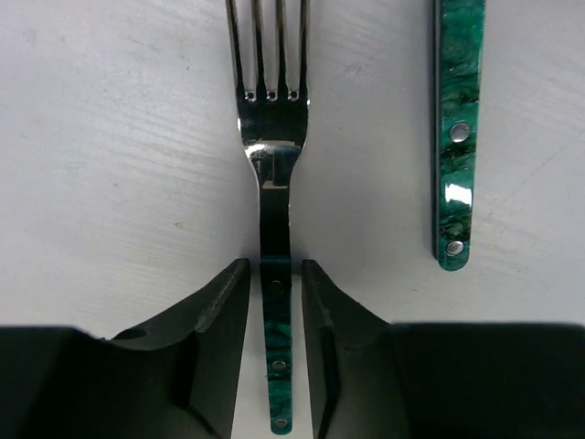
I need to know: is the point at column 122, row 35 nearer the camera than the point at column 98, row 405 is? no
I want to know how far the dinner table located at column 110, row 137 is from the camera. 12.2 cm
what depth is the fork located at column 271, row 127 at 11.8 cm
Which is nearer in depth, the point at column 96, row 386 or the point at column 169, row 190? the point at column 96, row 386
How far is the point at column 244, row 415 from where the picture was taken? 19.2 cm
What's the range from the camera to the point at column 314, row 208? 13.5 cm
Is the point at column 201, row 278 in excess of 20 cm from the lens? no
How far does the fork located at column 271, row 127 sit from the point at column 98, row 405? 9.5 cm
